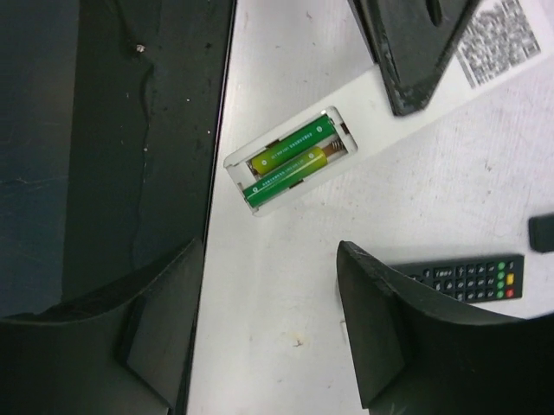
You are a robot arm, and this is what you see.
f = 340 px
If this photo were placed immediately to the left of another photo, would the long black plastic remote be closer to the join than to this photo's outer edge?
Yes
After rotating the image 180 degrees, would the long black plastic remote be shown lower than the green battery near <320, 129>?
No
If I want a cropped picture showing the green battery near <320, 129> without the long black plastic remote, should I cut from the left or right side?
Right
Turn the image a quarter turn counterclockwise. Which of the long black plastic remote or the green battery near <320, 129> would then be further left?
The green battery
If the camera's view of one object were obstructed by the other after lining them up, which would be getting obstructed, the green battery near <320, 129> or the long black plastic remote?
The long black plastic remote
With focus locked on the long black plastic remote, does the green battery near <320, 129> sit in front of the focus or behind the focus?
In front of the focus
